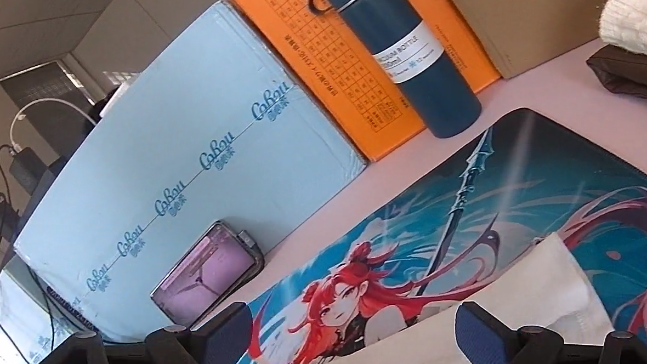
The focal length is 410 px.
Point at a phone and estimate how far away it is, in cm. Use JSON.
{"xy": [223, 260], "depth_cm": 50.7}
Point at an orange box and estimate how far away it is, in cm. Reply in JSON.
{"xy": [321, 50], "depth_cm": 44.9}
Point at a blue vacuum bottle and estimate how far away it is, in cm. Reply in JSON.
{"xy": [369, 3], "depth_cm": 35.6}
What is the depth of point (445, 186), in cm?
36.1
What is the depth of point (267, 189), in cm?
50.4
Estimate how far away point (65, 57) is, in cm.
359.9
